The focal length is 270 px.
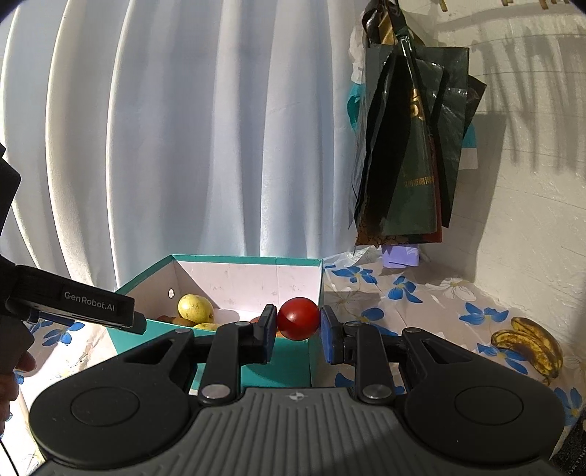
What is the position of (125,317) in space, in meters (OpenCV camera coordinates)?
(-0.116, 0.049, 0.156)

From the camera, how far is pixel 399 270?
2.048 ft

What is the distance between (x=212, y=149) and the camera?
530 millimetres

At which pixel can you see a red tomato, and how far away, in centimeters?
[299,318], 13.4 centimeters

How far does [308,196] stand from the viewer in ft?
2.01

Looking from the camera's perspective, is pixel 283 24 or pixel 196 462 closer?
pixel 196 462

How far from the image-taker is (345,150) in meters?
0.60

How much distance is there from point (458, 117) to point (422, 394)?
0.43 meters

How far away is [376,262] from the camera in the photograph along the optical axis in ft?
2.25

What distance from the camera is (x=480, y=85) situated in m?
0.32

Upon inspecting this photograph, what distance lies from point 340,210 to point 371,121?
30.5 cm

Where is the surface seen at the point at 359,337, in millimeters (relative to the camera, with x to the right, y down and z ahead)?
(21, 30, 85)

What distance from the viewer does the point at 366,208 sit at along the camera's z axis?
0.46 m

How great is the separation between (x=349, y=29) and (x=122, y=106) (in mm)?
522

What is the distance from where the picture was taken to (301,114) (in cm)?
54.0

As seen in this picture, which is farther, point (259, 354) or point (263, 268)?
point (263, 268)

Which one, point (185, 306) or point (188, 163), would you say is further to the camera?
point (188, 163)

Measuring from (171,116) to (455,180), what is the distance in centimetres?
54.2
